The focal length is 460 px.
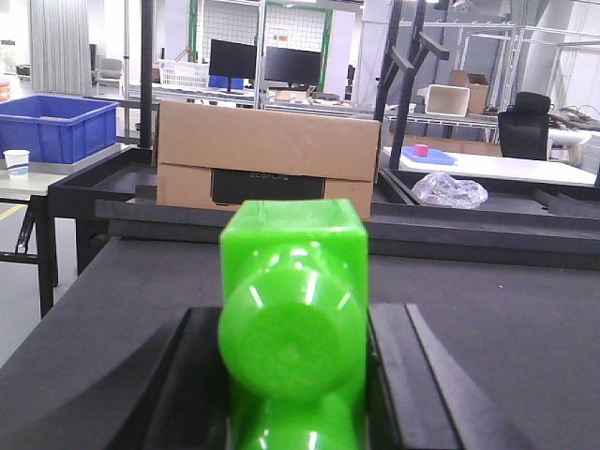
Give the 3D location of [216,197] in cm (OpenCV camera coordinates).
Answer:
(-15.4, -1.5, 97.2)

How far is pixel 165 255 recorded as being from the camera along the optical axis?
0.912m

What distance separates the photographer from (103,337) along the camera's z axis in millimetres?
651

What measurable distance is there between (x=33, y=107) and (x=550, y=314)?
1.734m

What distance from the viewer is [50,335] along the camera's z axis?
64.9 cm

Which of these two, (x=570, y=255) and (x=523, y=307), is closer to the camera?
(x=523, y=307)

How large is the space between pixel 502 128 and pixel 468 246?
2115mm

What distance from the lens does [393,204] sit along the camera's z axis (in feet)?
4.038

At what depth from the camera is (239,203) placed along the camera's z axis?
3.199 feet

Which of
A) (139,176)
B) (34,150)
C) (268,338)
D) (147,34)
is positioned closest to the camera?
(268,338)

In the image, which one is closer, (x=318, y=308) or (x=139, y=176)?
(x=318, y=308)

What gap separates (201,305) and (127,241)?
301 millimetres

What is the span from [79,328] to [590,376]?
0.741 meters

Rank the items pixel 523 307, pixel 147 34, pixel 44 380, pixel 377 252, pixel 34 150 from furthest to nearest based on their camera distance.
pixel 147 34 > pixel 34 150 > pixel 377 252 > pixel 523 307 > pixel 44 380

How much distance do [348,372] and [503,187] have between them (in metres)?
2.104

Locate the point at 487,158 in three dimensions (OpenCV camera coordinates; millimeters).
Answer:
(1061, -246, 2491)

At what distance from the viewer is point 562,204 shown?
1.816m

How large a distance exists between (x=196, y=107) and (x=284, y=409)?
34.86 inches

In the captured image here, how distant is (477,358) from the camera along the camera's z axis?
0.690m

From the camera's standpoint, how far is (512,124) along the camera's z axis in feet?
9.377

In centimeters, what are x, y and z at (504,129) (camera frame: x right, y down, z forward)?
(132.0, -45.9, 284.6)

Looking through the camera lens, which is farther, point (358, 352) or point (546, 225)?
point (546, 225)

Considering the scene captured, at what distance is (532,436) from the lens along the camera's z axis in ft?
1.806
